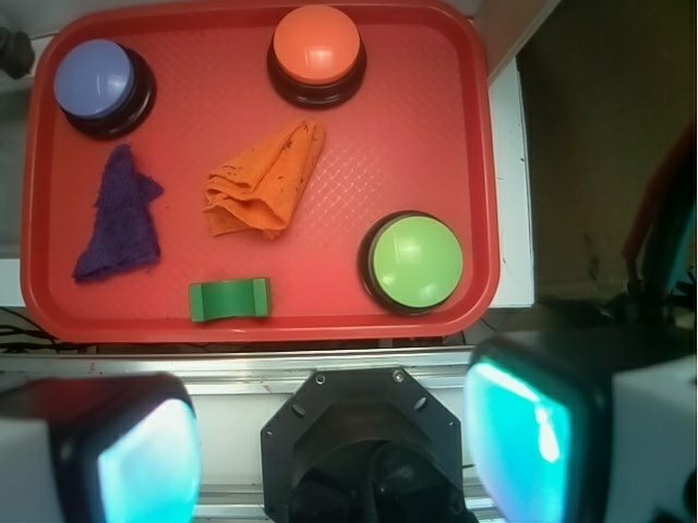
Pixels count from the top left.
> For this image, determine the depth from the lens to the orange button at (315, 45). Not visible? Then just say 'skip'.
About 11.1 inches
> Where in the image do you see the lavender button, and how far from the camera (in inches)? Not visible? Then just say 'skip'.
(94, 77), 11.3 inches
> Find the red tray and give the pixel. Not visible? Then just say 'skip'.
(481, 163)
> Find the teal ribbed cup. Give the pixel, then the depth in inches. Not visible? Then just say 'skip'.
skip
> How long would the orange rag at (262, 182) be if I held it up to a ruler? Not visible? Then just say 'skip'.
About 4.1 inches
